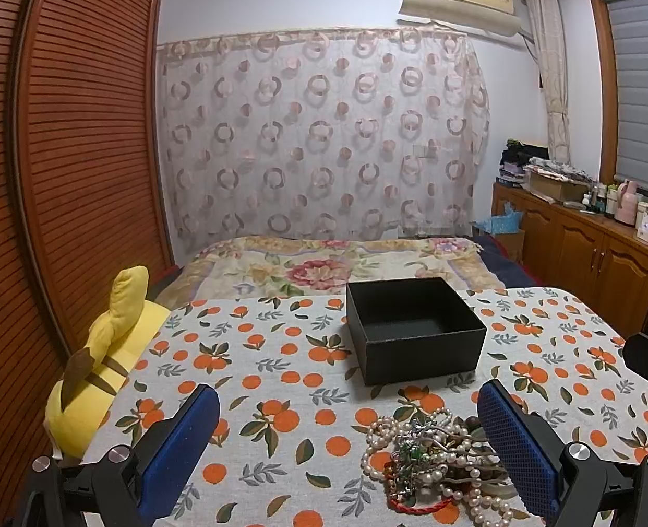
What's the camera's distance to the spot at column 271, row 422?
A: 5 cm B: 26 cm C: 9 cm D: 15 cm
B
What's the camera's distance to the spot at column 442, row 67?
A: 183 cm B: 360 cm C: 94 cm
A
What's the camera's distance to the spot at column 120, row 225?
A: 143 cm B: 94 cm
B
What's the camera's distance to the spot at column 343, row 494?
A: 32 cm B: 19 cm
B
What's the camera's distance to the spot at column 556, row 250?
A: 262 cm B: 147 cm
B
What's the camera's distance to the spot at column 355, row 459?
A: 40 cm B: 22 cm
B
